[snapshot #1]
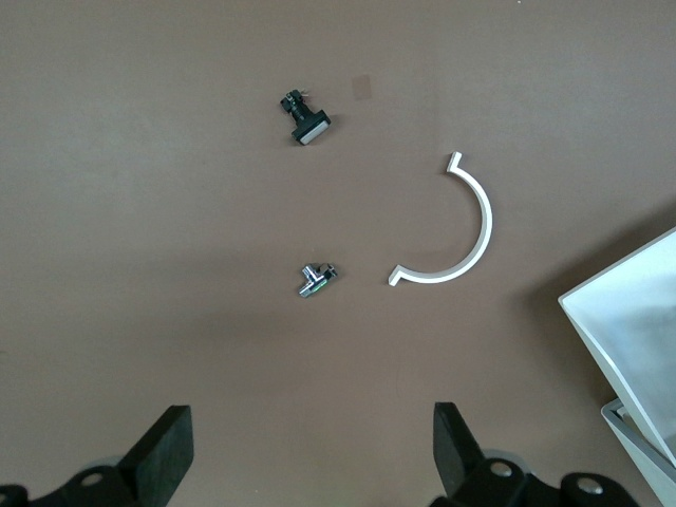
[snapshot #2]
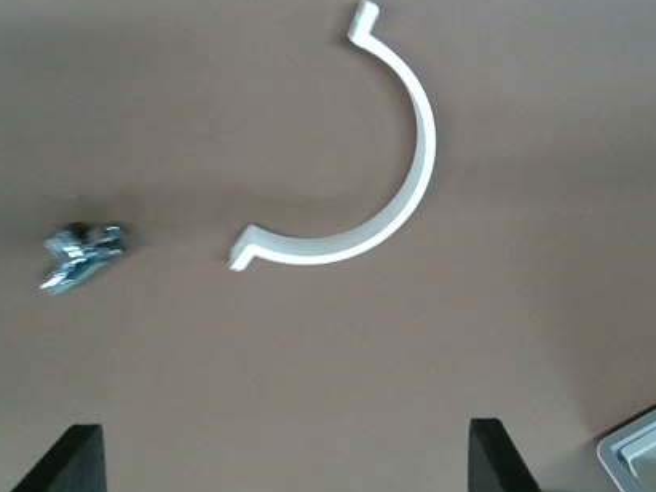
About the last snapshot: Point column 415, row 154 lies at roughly 0.42 metres from the camera.
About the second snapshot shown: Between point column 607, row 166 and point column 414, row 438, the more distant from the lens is point column 414, row 438.
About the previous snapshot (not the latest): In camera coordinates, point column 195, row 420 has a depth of 0.64 metres.
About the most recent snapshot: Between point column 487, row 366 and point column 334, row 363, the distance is 0.13 metres.
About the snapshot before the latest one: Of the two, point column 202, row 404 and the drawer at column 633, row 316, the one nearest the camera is the drawer at column 633, row 316.
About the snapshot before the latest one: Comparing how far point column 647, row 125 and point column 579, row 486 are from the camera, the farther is point column 647, row 125.
